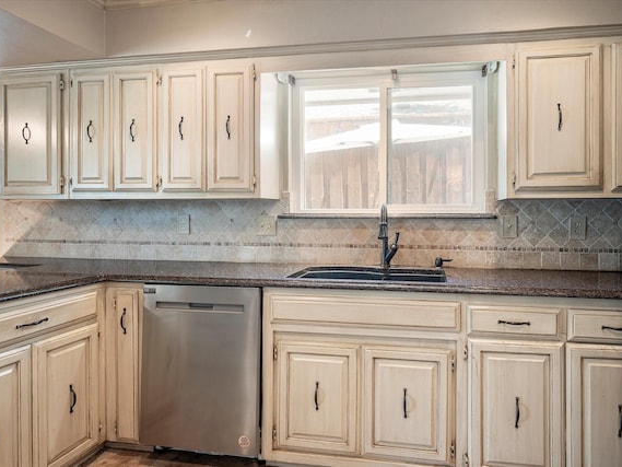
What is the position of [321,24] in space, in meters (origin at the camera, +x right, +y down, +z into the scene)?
(0.06, -1.09, 2.60)

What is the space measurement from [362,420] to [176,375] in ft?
2.86

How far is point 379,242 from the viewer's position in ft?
9.24

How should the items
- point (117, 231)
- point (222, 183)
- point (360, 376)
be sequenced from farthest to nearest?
point (117, 231) > point (222, 183) > point (360, 376)

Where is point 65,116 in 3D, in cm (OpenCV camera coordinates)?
(-140, -67, 281)

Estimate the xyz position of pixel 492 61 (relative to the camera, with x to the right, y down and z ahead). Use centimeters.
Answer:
(90, -85, 246)

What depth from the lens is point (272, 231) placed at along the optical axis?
294 centimetres

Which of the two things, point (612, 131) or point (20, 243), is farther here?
point (20, 243)

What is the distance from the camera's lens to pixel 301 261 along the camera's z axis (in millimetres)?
2900

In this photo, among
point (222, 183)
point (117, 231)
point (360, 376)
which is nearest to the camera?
point (360, 376)

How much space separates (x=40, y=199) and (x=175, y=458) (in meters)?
1.67

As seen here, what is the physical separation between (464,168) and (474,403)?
130 centimetres

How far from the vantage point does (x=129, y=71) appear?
274cm

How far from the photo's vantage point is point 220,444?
7.44ft

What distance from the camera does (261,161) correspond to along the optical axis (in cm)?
266

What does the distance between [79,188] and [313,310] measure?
1589 mm

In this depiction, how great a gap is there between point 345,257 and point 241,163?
2.61 ft

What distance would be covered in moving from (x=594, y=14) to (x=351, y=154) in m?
1.36

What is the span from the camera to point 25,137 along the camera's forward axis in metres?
2.84

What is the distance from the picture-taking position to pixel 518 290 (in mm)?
2009

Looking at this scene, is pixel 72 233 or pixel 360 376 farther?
pixel 72 233

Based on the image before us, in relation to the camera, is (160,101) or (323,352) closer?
(323,352)

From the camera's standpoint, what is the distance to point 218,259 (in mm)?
3001
